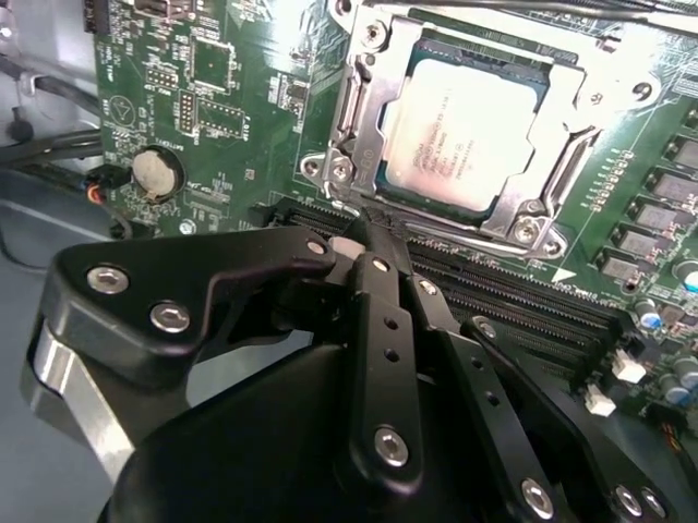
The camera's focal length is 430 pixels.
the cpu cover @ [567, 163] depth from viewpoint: 0.138 m
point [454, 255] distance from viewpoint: 0.169 m
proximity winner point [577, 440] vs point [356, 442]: Point [356, 442]
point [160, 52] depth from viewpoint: 0.161 m
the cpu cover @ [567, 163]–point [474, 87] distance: 0.039 m
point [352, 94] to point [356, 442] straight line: 0.116 m
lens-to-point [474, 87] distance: 0.132 m
